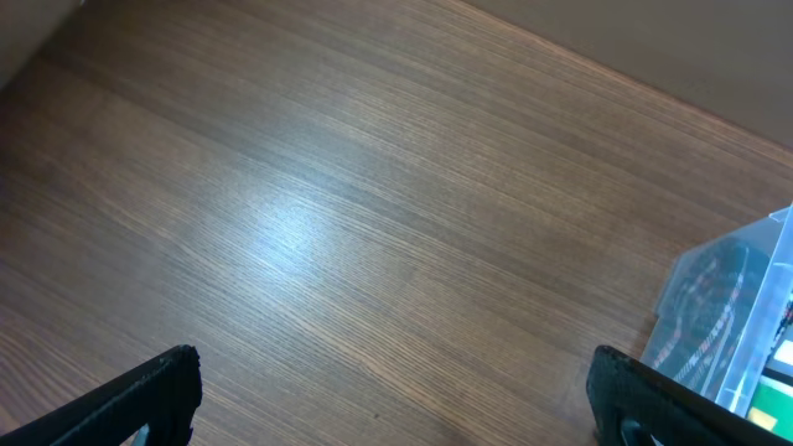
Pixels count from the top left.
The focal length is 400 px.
Question: For alignment with the container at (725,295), would you move the gripper left or right?
Answer: right

Question: The container — how far ahead of the fingertips along the approach axis? No need to be exact. Don't use digits.
Answer: fifteen centimetres

